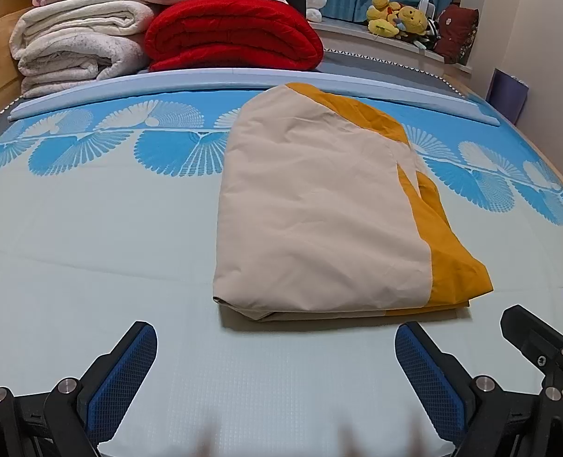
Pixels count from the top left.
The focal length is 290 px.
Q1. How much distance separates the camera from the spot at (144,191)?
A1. 39 cm

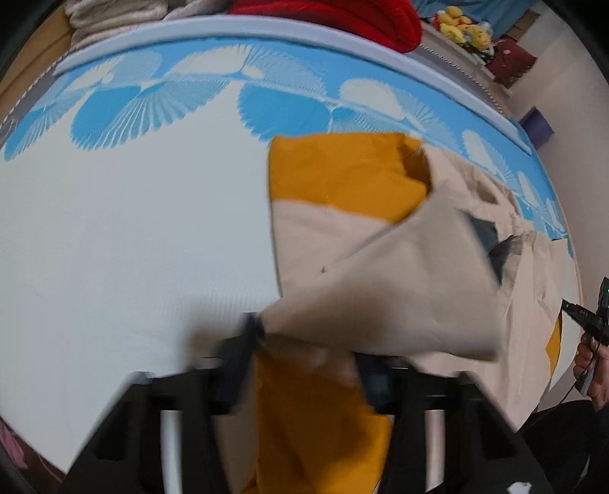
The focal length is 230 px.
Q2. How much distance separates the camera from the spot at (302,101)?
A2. 27 cm

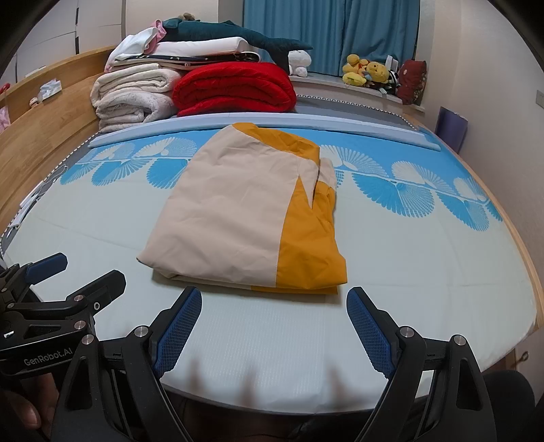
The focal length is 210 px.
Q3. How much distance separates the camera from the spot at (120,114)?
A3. 77 cm

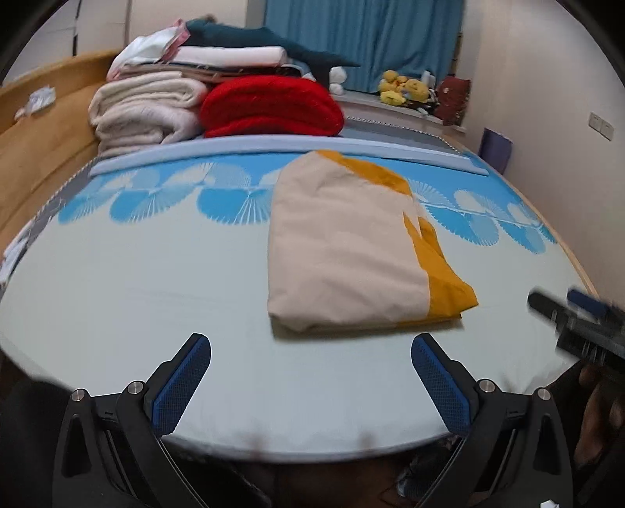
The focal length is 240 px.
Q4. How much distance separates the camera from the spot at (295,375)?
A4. 27 cm

